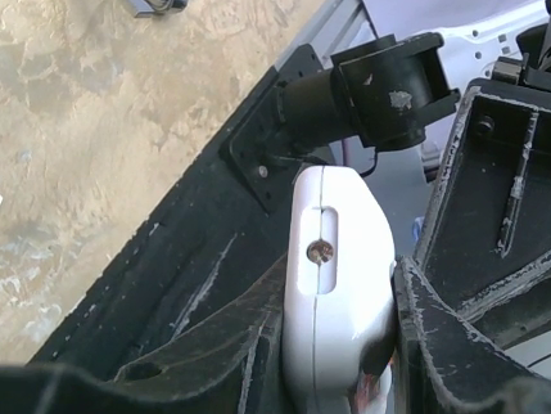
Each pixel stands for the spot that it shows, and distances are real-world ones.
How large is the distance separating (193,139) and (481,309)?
286mm

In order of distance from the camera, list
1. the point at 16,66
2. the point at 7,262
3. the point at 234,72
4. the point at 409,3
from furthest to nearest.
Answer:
1. the point at 409,3
2. the point at 234,72
3. the point at 16,66
4. the point at 7,262

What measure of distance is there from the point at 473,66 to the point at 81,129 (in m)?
0.29

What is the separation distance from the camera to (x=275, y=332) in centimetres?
9.5

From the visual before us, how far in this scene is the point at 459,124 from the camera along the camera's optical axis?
16.9cm

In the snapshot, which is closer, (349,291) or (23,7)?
(349,291)

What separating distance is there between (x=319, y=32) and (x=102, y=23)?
11.52 inches

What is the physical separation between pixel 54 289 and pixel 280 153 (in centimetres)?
22.8

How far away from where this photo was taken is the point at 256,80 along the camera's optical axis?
18.80 inches

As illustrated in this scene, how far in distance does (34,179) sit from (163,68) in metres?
0.13

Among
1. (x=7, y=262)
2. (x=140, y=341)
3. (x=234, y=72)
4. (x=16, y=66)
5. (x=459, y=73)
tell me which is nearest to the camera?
(x=7, y=262)

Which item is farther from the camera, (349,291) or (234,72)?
(234,72)

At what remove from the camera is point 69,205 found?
312 millimetres

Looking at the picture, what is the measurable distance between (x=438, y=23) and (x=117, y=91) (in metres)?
0.48

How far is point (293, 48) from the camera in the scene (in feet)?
1.78

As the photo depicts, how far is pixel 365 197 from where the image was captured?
11.4 cm

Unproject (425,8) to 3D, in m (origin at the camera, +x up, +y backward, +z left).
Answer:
(0.256, -0.676, -0.193)

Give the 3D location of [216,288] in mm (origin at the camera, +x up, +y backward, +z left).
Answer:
(-54, -388, 37)

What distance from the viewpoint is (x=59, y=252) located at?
0.995ft

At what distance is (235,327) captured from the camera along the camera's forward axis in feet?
0.31

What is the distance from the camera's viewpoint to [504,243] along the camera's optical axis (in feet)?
0.51

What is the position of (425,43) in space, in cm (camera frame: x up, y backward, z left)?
(12.7, -40.7, -11.6)

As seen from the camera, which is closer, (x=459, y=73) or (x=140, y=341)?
(x=140, y=341)
